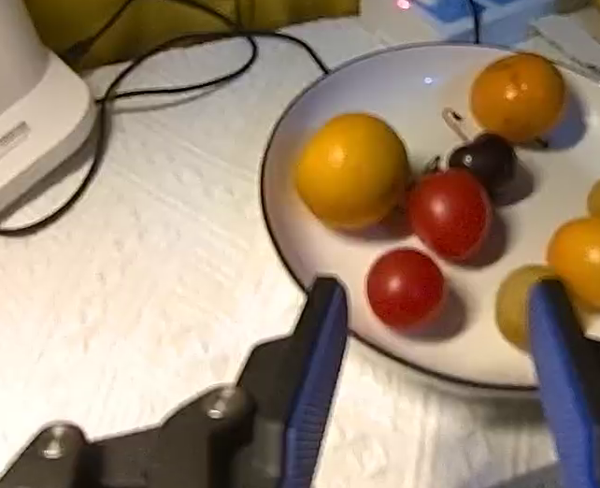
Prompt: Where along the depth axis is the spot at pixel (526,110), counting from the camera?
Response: ~22.3 cm

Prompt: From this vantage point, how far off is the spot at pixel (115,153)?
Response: ~25.9 cm

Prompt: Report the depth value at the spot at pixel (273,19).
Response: ~32.2 cm

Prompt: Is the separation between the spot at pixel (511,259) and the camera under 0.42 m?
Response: yes

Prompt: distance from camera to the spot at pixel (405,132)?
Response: ~25.0 cm

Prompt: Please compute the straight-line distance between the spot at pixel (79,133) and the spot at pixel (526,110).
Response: ~19.9 cm

